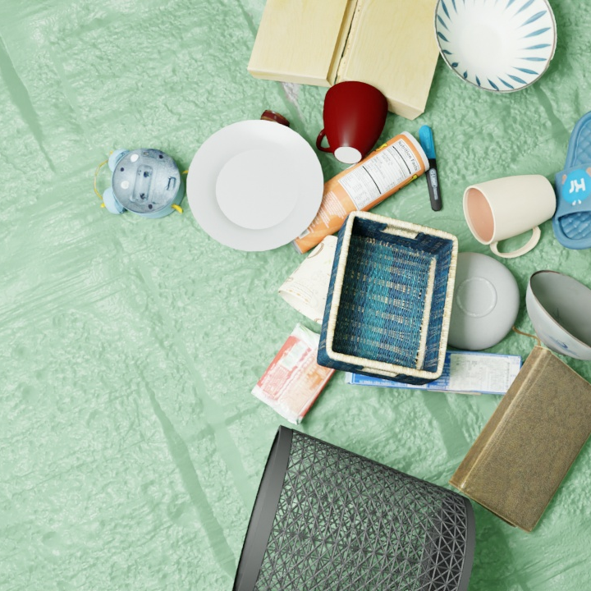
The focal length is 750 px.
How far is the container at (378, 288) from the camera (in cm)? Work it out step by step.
Edges: (403, 220), (377, 377)
True size ≈ 19.4 cm
Size in the image = √((403 - 377)² + (377 - 220)²) = 159 px
Depth = focal length × true size / size in the image = 750 × 19.4 / 159 = 91.5 cm
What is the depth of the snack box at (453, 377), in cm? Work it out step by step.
Edges: (346, 373), (512, 383)
True size ≈ 21.6 cm
Size in the image = √((512 - 346)² + (383 - 373)²) = 166 px
Depth = focal length × true size / size in the image = 750 × 21.6 / 166 = 97.6 cm
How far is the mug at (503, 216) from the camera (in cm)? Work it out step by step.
Edges: (462, 207), (556, 207)
True size ≈ 12.7 cm
Size in the image = 556 - 462 = 94 px
Depth = focal length × true size / size in the image = 750 × 12.7 / 94 = 101.3 cm
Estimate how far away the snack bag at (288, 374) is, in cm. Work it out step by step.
Edges: (318, 334), (269, 406)
True size ≈ 11.5 cm
Size in the image = √((318 - 269)² + (406 - 334)²) = 87 px
Depth = focal length × true size / size in the image = 750 × 11.5 / 87 = 99.1 cm
